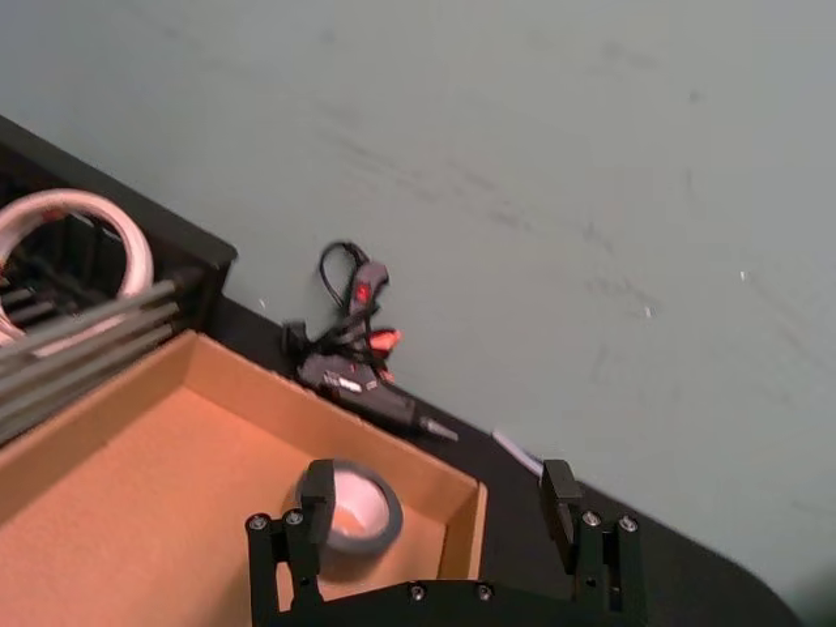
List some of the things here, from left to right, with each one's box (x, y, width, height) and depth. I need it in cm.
cardboard box: [0, 333, 486, 294]; 24.4 cm
white cable: [0, 189, 153, 168]; 28.6 cm
gray metal rod: [0, 303, 179, 94]; 20.7 cm
gray metal rod: [0, 324, 174, 99]; 26.6 cm
gray metal rod: [0, 280, 176, 82]; 21.7 cm
gray metal rod: [0, 364, 128, 83]; 21.9 cm
black plastic crate: [0, 118, 238, 211]; 33.1 cm
black glue gun: [282, 242, 176, 200]; 36.4 cm
gray tape roll: [297, 460, 107, 98]; 24.4 cm
white cable: [491, 430, 52, 48]; 40.8 cm

